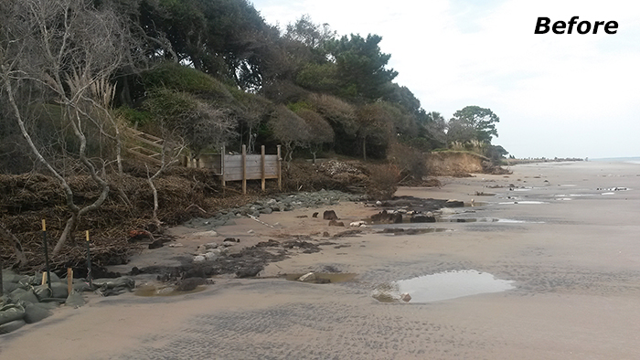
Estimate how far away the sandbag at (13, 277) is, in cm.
671.9
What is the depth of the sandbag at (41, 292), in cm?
596.5
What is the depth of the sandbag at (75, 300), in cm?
592.8
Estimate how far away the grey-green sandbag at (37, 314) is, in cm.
535.2
